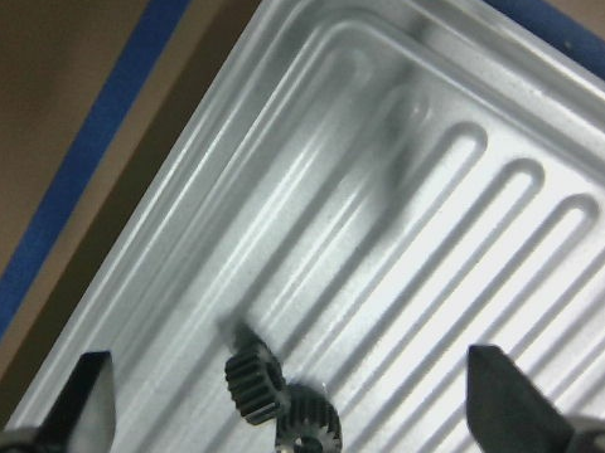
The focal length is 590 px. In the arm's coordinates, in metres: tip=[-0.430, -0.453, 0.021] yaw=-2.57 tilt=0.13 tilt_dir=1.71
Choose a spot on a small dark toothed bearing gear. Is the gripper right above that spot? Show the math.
Small dark toothed bearing gear: at (253, 371)
Going straight down, the gripper lands at: (285, 312)
Gap right in the picture ≈ -0.009 m
Gap up in the picture ≈ -0.013 m
Picture right, in the arm's axes = (cos(yaw), sin(yaw)) = (cos(-2.57), sin(-2.57)) = (-0.841, -0.541)
Picture up, in the arm's axes = (-sin(yaw), cos(yaw)) = (0.541, -0.841)
Move = gap right × picture right + gap up × picture up = -0.009 × (-0.841, -0.541) + (-0.013) × (0.541, -0.841) = (0.001, 0.016) m
Goal = tip + move = (-0.430, -0.453) + (0.001, 0.016) = (-0.429, -0.437) m
Distance to move = √(0.001² + 0.016²) = 0.016 m
Lined up (within 0.02 m)? 0.016 < 0.02, so yes
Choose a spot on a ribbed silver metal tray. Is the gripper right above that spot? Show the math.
Ribbed silver metal tray: at (398, 185)
Going straight down, the gripper lands at: (285, 312)
Gap right in the picture ≈ 0.033 m
Gap up in the picture ≈ 0.043 m
Picture right, in the arm's axes = (cos(yaw), sin(yaw)) = (cos(-2.57), sin(-2.57)) = (-0.841, -0.541)
Picture up, in the arm's axes = (-sin(yaw), cos(yaw)) = (0.541, -0.841)
Move = gap right × picture right + gap up × picture up = 0.033 × (-0.841, -0.541) + 0.043 × (0.541, -0.841) = (-0.004, -0.054) m
Goal = tip + move = (-0.430, -0.453) + (-0.004, -0.054) = (-0.434, -0.507) m
Distance to move = √((-0.004)² + (-0.054)²) = 0.054 m
Lined up (within 0.02 m)? 0.054 ≥ 0.02, so no
